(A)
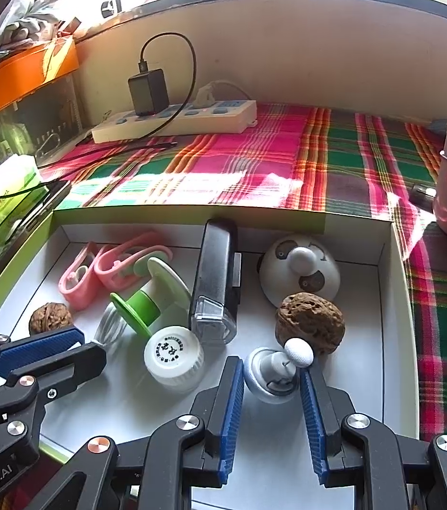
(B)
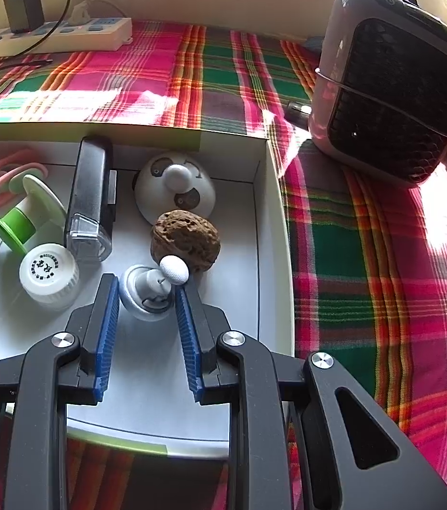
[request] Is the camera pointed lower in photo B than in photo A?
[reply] Yes.
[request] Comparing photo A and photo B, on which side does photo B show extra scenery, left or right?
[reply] Right.
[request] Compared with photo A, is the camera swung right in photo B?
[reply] Yes.
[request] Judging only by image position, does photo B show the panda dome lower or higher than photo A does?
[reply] Higher.
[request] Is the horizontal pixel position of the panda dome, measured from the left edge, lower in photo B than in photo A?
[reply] Yes.
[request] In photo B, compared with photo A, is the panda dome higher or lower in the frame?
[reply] Higher.
